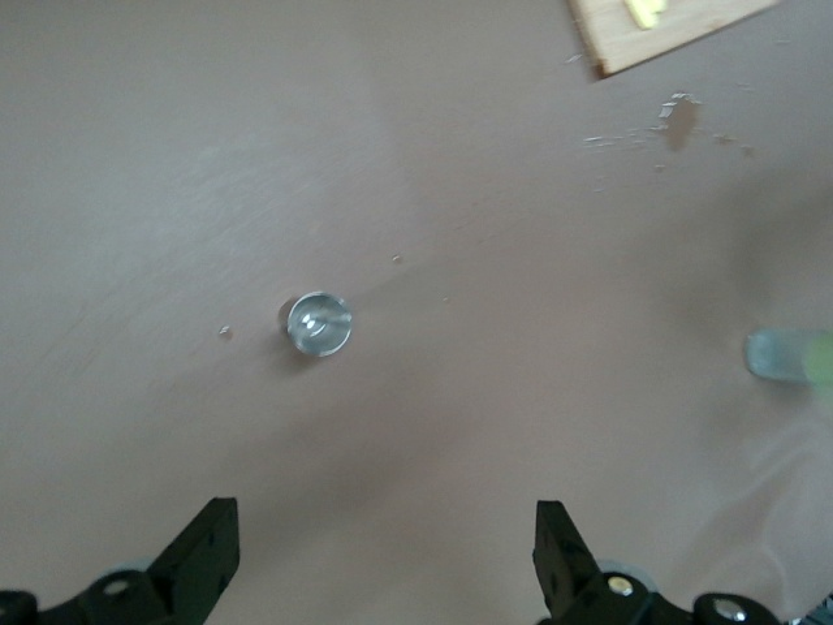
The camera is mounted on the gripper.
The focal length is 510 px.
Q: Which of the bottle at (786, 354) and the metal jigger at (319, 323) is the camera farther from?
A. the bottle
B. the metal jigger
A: A
